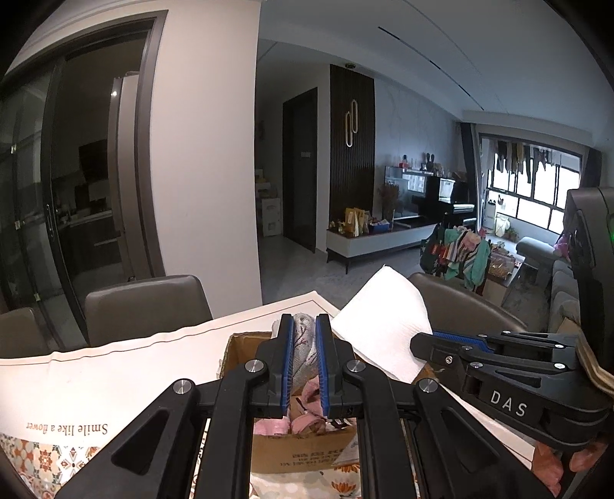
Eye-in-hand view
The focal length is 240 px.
What's the camera's distance to point <226, 182>, in centimeters? Spell it out.
=> One hundred nineteen centimetres
What's the depth to point <285, 60>, in centimeters? Spell it out.
=> One hundred eighty-seven centimetres
At what distance from the camera does point <128, 178> appear, in centimeters? Spell it out.
=> Ninety-nine centimetres
Which sits in front relative to the camera, point <195, 441> or point <384, 262>?
=> Point <195, 441>
Camera distance of point <457, 200>, in centimeters? Spell it out.
=> Three hundred fifty-five centimetres
Say whether point <342, 378> is located less than 4.3 centimetres from the camera that shot this.
=> Nope
